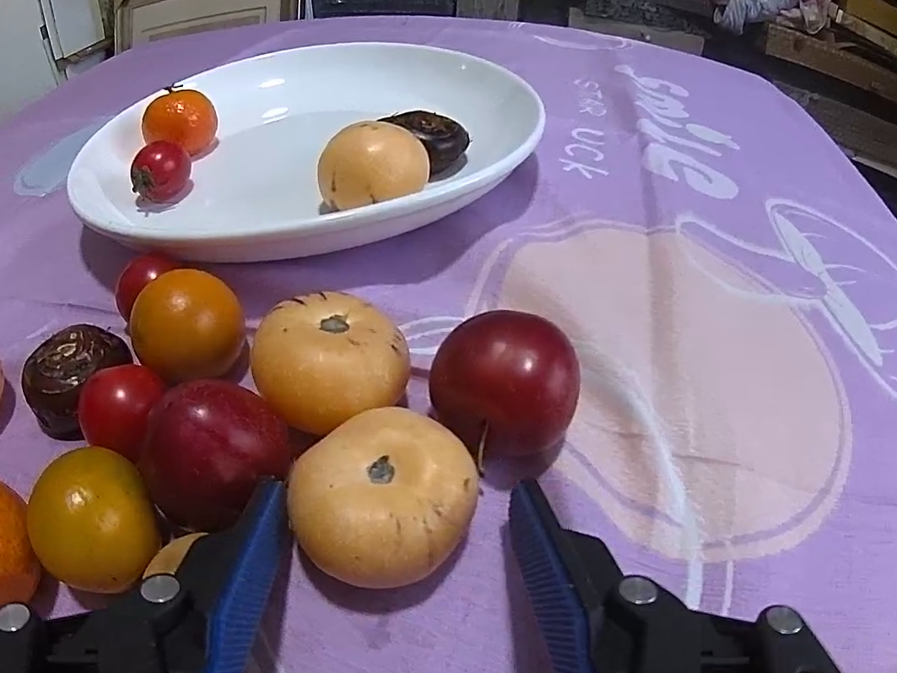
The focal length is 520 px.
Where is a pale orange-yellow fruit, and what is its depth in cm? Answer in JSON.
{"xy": [381, 497], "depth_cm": 10.6}
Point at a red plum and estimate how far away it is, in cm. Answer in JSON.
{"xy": [504, 382], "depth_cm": 12.2}
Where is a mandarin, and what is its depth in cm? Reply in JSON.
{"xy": [179, 121], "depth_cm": 25.2}
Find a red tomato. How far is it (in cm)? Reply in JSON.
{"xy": [160, 170], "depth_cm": 22.3}
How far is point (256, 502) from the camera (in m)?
0.105
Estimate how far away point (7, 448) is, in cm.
15.3
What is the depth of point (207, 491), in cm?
11.1
